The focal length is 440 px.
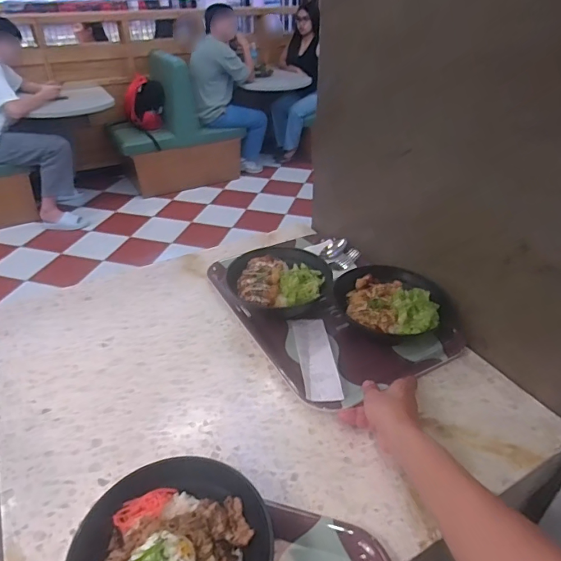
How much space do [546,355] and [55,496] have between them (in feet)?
2.199

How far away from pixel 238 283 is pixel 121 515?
16.22 inches

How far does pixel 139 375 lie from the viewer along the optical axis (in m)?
0.679

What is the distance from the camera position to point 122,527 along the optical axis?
17.40 inches

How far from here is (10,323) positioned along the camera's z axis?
30.54 inches

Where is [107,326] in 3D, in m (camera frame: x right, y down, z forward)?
(-0.303, 0.081, 0.776)

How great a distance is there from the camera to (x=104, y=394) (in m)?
0.648

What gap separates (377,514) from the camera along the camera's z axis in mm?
509

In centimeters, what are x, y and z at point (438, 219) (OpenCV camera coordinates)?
(27.1, -10.5, 75.8)

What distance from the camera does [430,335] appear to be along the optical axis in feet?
2.402

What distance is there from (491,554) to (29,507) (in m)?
0.492

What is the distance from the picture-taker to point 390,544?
479 mm

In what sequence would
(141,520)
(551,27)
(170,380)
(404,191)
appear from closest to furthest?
(141,520), (551,27), (170,380), (404,191)

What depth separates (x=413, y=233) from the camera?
0.813 metres

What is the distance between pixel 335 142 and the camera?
892 mm

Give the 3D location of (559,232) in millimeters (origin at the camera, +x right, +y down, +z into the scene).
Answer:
(354, -61, 560)

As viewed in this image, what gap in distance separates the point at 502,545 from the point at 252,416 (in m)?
0.341

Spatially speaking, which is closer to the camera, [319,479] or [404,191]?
[319,479]

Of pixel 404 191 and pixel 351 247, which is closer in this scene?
pixel 404 191

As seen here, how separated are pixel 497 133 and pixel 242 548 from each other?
598 mm

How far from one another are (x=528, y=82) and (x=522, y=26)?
0.063 meters

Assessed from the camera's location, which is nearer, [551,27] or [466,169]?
[551,27]

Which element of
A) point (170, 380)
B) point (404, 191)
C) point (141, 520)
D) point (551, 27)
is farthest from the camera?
point (404, 191)
